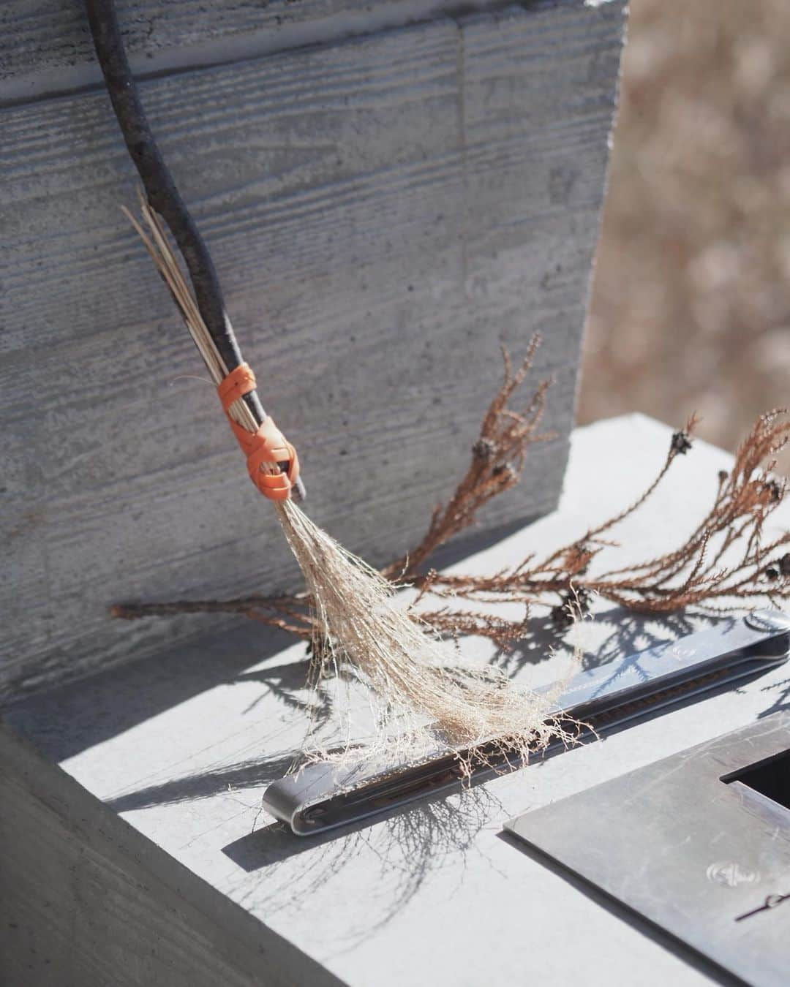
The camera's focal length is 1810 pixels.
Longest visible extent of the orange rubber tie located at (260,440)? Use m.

0.042 meters

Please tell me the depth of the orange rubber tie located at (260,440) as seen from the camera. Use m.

0.548 meters

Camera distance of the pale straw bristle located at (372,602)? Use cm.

55.1 centimeters

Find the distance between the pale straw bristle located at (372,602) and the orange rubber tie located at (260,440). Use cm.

6.0 centimeters

